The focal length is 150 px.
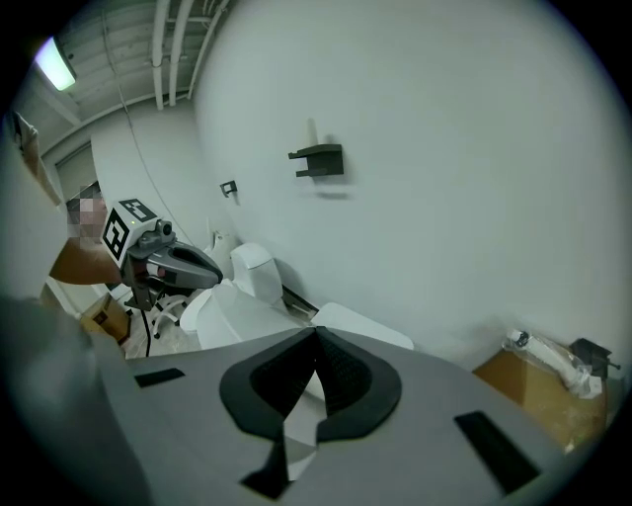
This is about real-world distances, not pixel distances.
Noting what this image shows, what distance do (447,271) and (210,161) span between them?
2.318 m

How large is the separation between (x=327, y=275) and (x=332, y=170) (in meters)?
0.528

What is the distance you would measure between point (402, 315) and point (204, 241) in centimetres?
256.3

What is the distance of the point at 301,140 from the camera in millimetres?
500

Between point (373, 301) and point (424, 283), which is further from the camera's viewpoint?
point (373, 301)

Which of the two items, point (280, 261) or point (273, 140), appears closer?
point (273, 140)

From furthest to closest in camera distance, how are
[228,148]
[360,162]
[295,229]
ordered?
[228,148] > [295,229] > [360,162]

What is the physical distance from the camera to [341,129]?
15.07 inches

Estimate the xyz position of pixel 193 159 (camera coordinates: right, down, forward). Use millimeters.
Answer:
(-1716, -1341, 1515)

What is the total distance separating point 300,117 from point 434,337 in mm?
1025

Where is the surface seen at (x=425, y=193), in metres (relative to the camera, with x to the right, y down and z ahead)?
(0.283, -0.163, 0.323)

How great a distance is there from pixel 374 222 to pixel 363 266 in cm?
19.8

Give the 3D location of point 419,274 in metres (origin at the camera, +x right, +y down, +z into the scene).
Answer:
(0.341, 0.061, 0.438)

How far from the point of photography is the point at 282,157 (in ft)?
2.017

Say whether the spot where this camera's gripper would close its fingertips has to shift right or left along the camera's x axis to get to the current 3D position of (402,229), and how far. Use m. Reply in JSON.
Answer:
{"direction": "right", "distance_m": 0.269}

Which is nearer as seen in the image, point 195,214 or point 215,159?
point 215,159

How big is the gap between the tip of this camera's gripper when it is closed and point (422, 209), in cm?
42.1

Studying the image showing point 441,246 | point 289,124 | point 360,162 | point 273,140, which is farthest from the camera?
point 273,140

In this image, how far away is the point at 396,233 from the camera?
437 mm

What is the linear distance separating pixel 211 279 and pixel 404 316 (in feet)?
2.233

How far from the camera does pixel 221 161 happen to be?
1.164m

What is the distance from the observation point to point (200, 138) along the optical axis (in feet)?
4.547

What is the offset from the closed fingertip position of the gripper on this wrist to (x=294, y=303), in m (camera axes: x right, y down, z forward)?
(-0.190, 0.384, 1.212)

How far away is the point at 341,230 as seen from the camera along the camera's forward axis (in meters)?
0.595

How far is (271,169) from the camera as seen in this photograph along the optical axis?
717 millimetres

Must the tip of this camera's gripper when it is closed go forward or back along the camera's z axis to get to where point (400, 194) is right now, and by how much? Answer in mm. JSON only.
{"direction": "forward", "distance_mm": 265}

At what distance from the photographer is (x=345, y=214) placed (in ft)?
1.785
